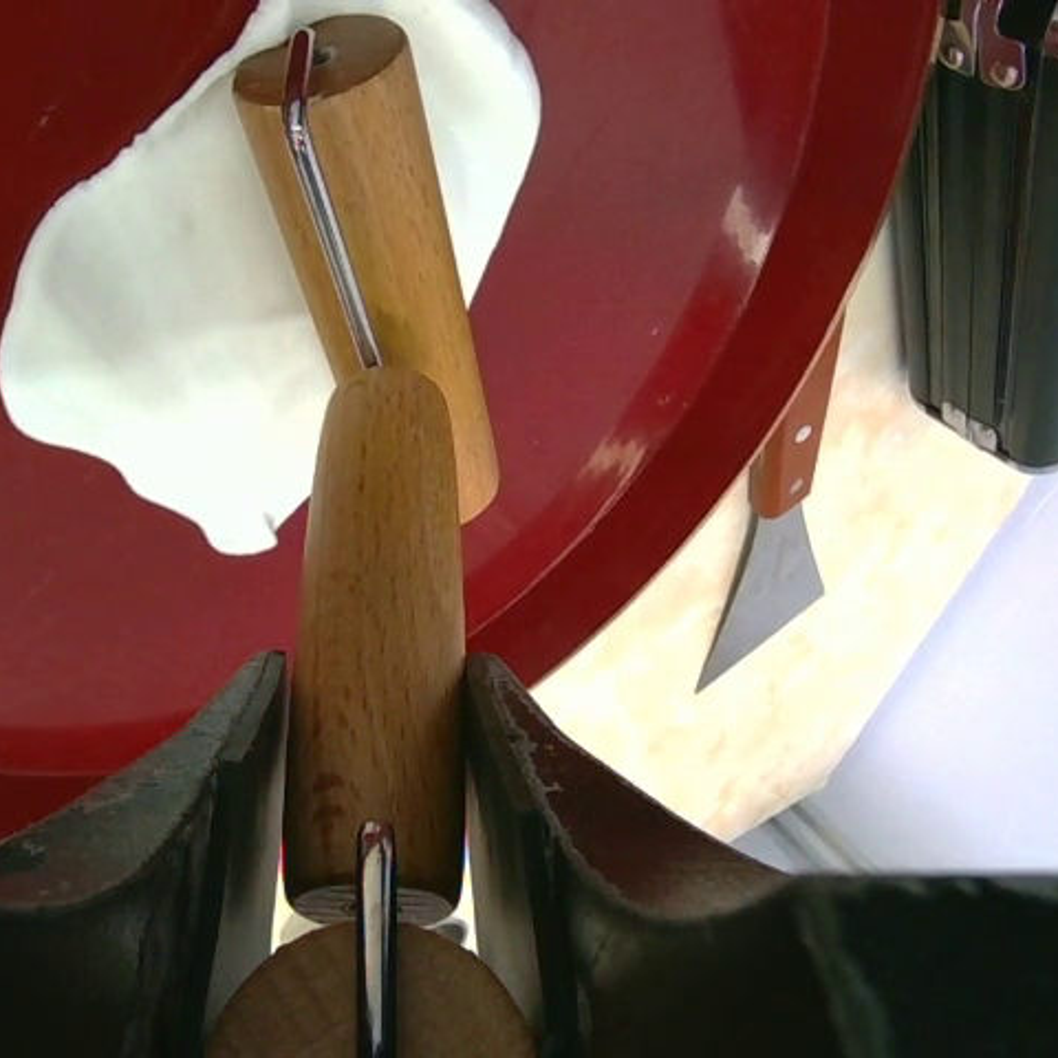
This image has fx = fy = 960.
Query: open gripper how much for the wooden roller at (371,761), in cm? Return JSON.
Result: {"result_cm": 2.3}
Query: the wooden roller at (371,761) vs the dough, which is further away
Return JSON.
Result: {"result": "dough"}
